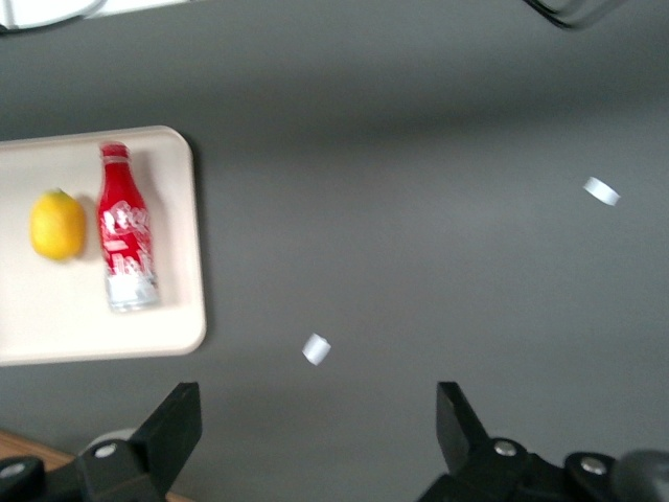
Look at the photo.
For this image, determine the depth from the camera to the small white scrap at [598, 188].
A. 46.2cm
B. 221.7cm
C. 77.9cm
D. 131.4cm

A

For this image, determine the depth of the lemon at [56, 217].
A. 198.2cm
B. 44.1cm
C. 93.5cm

B

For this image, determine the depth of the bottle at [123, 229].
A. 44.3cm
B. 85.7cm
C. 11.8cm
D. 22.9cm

A

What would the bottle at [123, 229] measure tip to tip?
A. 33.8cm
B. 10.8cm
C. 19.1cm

C

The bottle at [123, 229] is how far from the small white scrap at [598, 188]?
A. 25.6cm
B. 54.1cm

B

